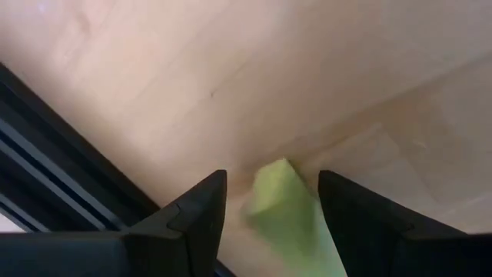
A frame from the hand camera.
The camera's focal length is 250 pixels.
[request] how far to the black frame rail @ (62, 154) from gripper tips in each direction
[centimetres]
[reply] left by 10.2 cm; up by 0.8 cm; forward by 1.5 cm
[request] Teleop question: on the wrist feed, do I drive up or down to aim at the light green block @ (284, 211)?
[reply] down
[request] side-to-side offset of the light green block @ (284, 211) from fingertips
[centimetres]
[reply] right by 0.7 cm
